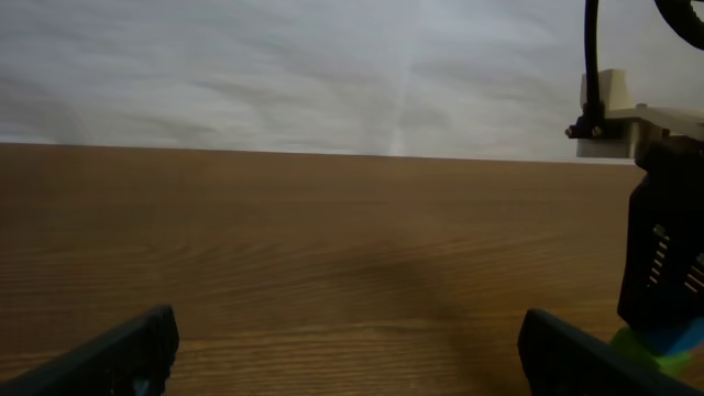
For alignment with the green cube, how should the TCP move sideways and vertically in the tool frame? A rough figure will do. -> right: 191 mm, then down: 106 mm
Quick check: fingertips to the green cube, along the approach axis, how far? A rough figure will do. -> 79 mm
